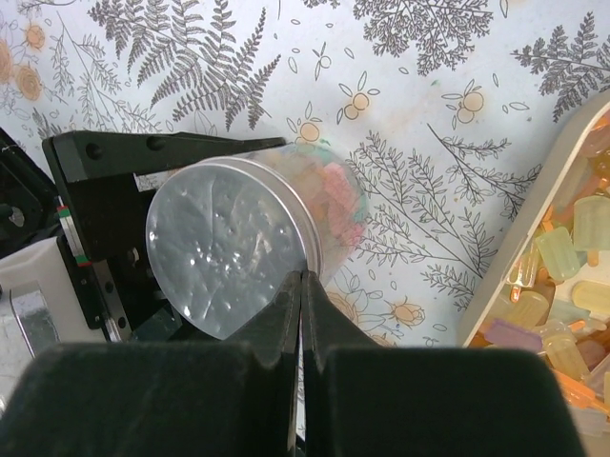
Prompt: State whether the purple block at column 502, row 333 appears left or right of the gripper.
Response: The answer is right.

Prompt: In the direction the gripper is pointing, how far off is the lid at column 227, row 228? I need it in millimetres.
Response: About 23 mm, forward only.

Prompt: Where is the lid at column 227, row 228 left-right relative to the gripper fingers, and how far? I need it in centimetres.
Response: Approximately 3.2 cm left.

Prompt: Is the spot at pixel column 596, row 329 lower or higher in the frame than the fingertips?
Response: In the frame, the spot at pixel column 596, row 329 appears lower than the fingertips.

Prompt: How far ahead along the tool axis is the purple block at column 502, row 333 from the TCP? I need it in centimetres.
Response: 0.8 cm from the fingertips.

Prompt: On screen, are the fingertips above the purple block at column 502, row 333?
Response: Yes.

